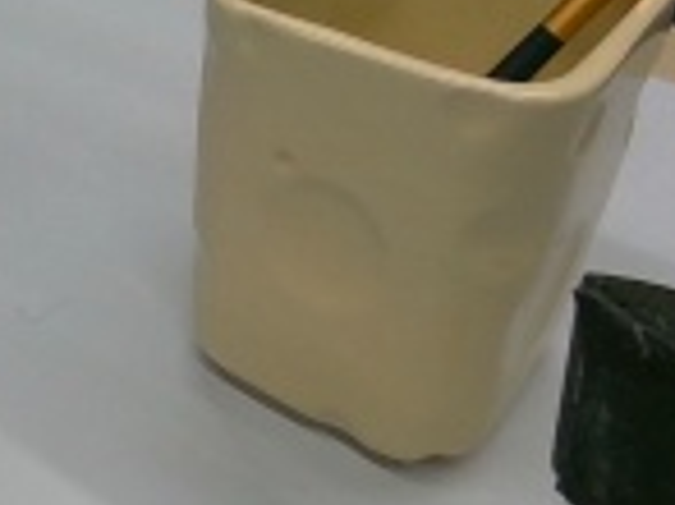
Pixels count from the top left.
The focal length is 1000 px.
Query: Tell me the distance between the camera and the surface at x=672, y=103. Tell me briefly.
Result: The depth is 0.416 metres.
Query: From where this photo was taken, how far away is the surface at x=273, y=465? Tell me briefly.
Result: Somewhere near 0.251 metres.
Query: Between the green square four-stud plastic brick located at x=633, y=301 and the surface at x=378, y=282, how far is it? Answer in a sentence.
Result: This photo doesn't show any green square four-stud plastic brick.
